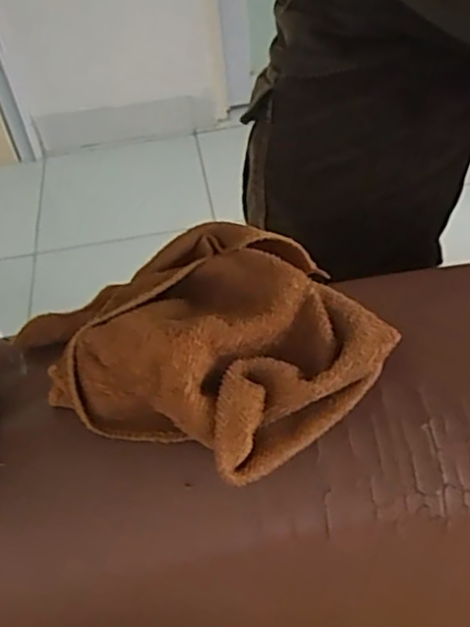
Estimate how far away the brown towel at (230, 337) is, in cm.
30.8
